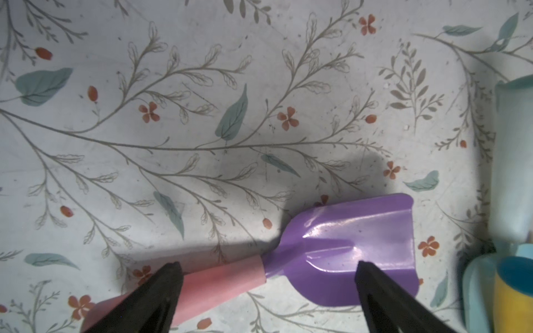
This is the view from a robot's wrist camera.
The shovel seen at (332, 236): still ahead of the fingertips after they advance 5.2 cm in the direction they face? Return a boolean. false
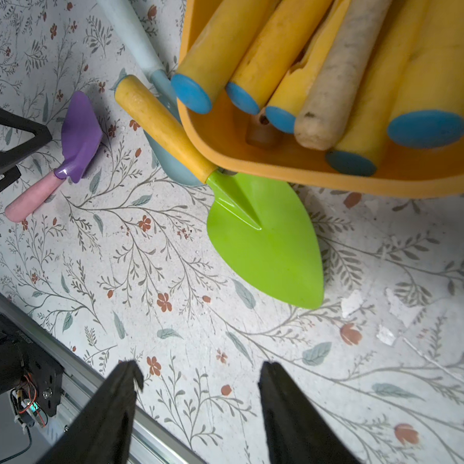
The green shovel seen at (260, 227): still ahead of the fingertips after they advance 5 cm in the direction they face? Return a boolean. true
